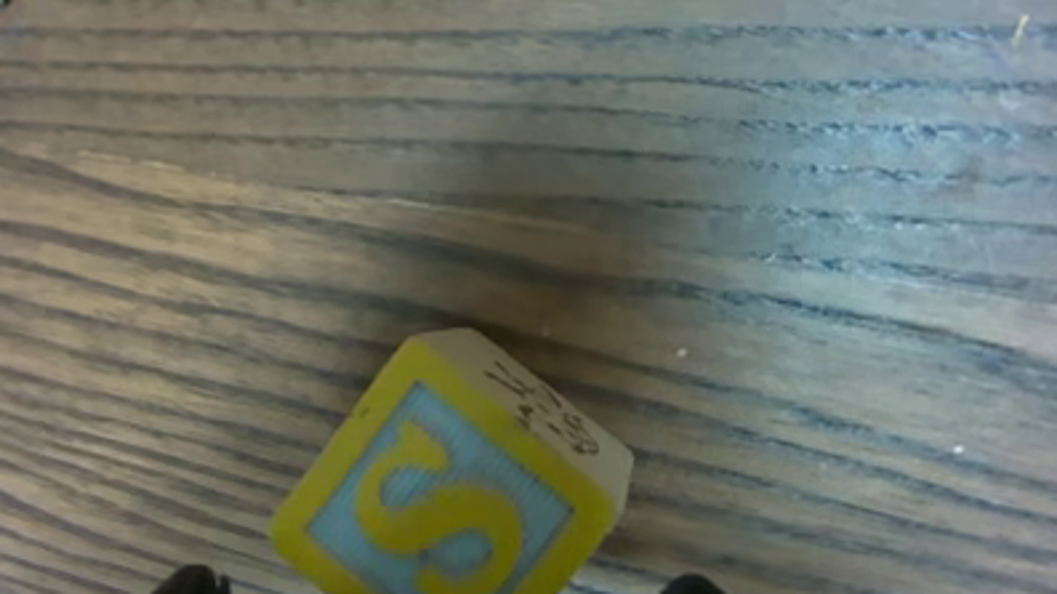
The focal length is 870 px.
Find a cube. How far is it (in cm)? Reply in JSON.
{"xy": [456, 502], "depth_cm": 8.7}
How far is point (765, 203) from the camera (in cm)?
11.8
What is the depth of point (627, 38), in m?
0.121
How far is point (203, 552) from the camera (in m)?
0.134
